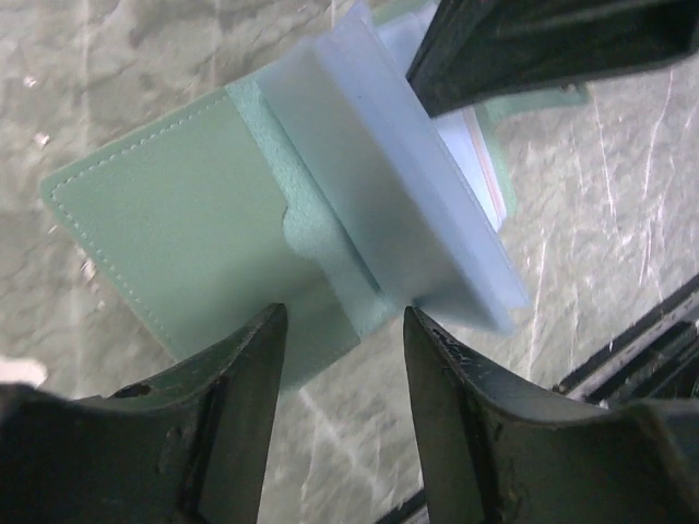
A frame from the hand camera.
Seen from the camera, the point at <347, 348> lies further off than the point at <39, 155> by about six centimetres.
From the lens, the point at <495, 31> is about twelve centimetres away.
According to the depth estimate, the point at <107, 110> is twelve centimetres from the camera.
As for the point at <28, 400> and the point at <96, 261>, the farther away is the point at <96, 261>.
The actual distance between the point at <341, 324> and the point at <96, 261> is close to nine centimetres.
